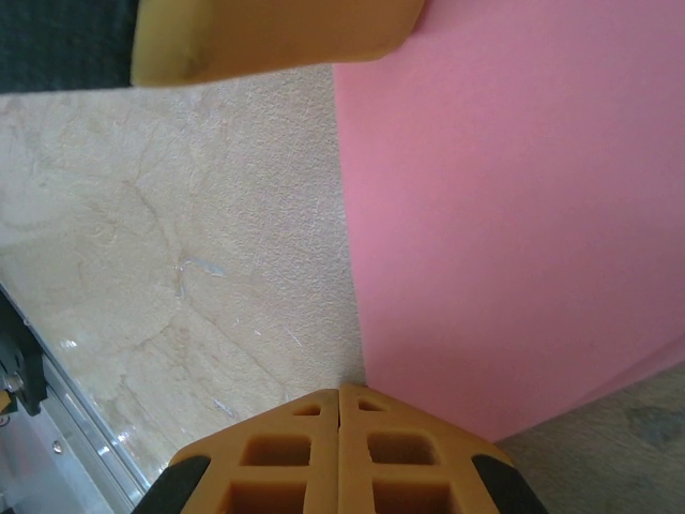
How far away from the viewer does pixel (569, 494) sit?

0.067 m

How far away from the viewer does pixel (255, 85) sit?

0.083 m

How far away from the viewer does pixel (475, 133) sit?

0.060 m

How far away from the viewer does pixel (438, 206) sit?

0.067 m

How far away from the viewer does pixel (607, 267) sit?

0.055 m

How far away from the viewer does pixel (45, 477) sit?

0.343 m

i need the depth for pixel (164, 381)

0.153 m

Estimate, in the real 3D scene, the distance from pixel (569, 494) to pixel (255, 85).

0.091 m

